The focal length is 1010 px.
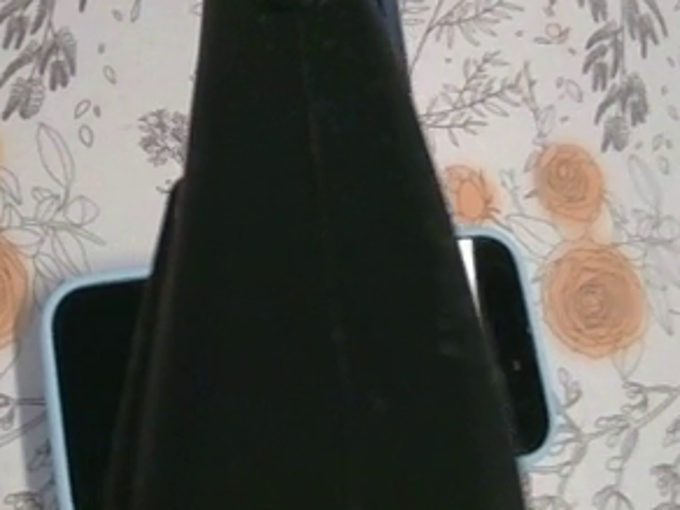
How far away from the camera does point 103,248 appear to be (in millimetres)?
299

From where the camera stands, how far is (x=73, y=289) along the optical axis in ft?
0.927

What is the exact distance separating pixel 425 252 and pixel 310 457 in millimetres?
15

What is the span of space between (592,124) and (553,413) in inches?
4.08

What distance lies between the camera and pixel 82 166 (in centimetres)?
30.1

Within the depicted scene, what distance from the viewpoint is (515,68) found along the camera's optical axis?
353 millimetres

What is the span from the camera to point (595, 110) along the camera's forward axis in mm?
360

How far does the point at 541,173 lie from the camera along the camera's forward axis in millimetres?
349

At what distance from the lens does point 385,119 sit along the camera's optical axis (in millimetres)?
65

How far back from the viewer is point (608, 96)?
0.363 metres

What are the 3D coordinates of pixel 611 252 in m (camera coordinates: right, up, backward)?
(0.093, 0.002, -0.352)

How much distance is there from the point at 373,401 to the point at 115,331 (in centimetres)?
24.4

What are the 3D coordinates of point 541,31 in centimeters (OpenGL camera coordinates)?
(7.2, 8.1, -36.0)

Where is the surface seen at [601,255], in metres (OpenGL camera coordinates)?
(0.089, 0.001, -0.350)

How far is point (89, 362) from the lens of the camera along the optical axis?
0.919ft
